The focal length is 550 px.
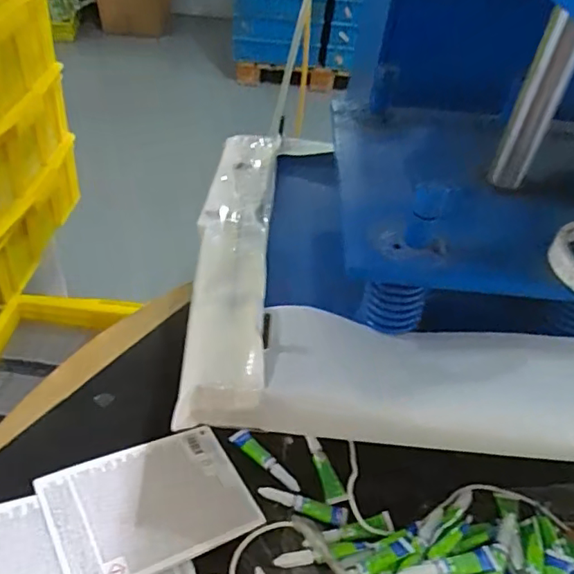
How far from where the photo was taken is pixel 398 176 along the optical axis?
46.3 centimetres

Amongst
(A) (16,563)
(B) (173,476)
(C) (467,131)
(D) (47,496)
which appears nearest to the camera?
(A) (16,563)

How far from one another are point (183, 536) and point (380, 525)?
6.69 inches

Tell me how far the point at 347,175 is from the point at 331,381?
214 mm

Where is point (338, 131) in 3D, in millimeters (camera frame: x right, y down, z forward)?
(51, -158, 573)

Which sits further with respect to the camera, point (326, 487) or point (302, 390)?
point (326, 487)

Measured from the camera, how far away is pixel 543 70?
0.432 meters

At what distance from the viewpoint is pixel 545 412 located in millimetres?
399

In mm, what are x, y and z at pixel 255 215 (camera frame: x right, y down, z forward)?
(-32, -68, 529)

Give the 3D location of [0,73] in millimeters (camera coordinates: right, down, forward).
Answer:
(-428, -317, 804)

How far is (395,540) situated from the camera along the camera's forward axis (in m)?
0.463

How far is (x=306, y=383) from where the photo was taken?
0.402 metres

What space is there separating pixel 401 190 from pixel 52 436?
1.295 ft

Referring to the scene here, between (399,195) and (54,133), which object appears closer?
(399,195)

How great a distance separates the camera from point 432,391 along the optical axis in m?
0.409

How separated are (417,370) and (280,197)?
0.283 metres

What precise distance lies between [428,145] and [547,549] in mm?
373

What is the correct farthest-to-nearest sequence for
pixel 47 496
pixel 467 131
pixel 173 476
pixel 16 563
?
pixel 467 131 → pixel 173 476 → pixel 47 496 → pixel 16 563

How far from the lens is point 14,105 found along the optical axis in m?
0.867

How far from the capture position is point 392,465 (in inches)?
20.85

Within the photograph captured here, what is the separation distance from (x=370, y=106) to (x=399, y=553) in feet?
1.391

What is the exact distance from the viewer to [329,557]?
44.8 cm

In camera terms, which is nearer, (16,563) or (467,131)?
(16,563)
